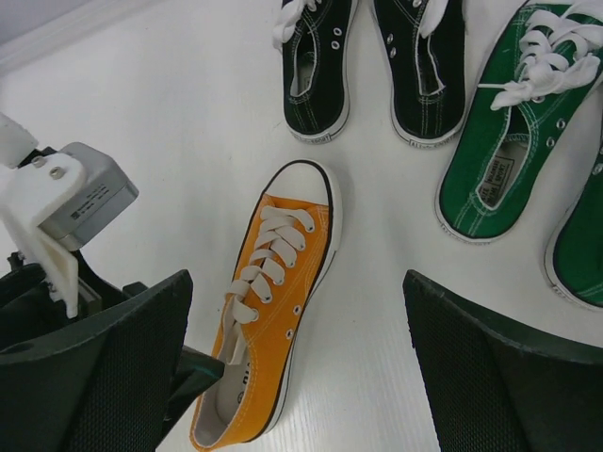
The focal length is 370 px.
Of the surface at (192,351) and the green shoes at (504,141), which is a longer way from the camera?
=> The green shoes at (504,141).
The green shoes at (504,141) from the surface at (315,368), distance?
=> 23.5 cm.
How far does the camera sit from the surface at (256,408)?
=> 27.2 cm.
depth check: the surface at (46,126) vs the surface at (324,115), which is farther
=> The surface at (46,126).
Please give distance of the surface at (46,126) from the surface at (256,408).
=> 48.9 cm.
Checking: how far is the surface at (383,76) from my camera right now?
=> 36.9 cm.
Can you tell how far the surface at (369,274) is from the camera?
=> 32.2 cm.
